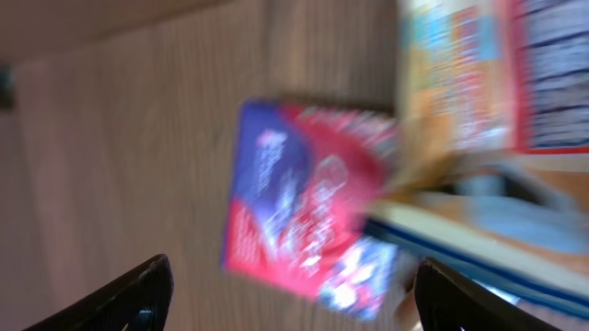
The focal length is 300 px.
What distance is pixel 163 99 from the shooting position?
0.30 meters

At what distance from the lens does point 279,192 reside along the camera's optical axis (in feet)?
0.65

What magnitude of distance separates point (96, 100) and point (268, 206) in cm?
26.6

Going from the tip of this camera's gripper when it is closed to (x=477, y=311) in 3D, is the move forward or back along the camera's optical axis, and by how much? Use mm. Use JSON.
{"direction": "back", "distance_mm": 31}

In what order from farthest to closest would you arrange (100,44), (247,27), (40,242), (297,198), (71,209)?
(40,242)
(71,209)
(100,44)
(247,27)
(297,198)

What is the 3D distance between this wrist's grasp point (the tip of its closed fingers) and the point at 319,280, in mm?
108

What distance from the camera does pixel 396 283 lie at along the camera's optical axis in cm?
22.8

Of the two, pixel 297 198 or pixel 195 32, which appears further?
pixel 195 32

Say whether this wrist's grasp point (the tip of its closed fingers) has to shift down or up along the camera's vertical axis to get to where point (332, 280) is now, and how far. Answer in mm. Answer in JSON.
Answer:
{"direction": "down", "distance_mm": 39}

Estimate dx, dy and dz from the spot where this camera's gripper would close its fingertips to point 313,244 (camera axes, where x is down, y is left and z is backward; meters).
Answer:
(0.016, -0.014, -0.096)

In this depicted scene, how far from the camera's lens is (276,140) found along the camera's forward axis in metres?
0.20

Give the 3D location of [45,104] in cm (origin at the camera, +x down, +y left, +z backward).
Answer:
(-7.5, 30.8, -37.0)

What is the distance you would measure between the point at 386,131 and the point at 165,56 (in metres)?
0.23

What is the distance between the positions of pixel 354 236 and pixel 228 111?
16.1cm

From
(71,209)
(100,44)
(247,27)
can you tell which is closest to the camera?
(247,27)

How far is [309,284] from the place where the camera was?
0.20 metres

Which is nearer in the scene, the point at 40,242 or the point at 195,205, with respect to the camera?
the point at 195,205

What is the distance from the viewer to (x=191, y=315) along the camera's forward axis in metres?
0.32

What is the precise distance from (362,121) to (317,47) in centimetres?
8.6

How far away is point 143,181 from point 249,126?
0.605 feet

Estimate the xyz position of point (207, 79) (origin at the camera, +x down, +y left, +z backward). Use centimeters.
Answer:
(-7.9, 7.8, -27.7)

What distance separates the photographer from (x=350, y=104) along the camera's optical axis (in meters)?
0.23

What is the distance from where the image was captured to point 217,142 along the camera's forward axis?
28.0 centimetres

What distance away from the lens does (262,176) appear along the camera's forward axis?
20.1 cm

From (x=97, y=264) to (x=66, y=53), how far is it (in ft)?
0.84

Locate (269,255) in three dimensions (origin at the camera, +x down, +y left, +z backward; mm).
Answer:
(62, 16, -204)

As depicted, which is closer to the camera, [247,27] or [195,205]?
[247,27]
